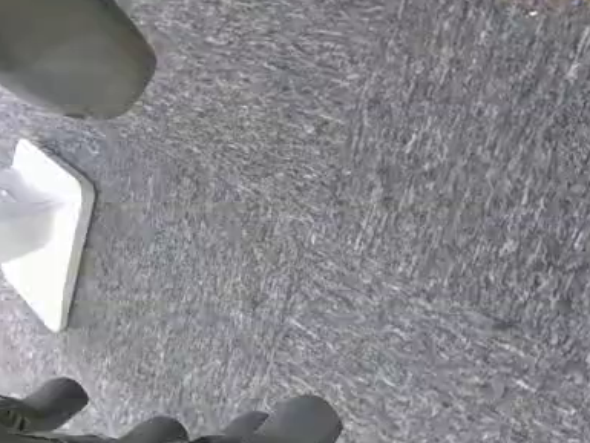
1. Looking at this photo, what's the depth of point (304, 292)? Write numbers in words.
thirty-four inches
2. What's the depth of point (390, 269) in this frame? Write numbers in words.
thirty-one inches
3. Out of point (509, 51) and point (141, 129), which is closer in?
point (509, 51)
4. Is point (406, 149) nearer than 60 inches to the camera or not? True or false?
true
5. Depth check: is point (267, 348) in front of point (25, 232) from the camera's point of view? True or false?
true
6. Could you tell me how far apart point (141, 129) and point (267, 348) really are? Write numbers in words.
sixteen inches
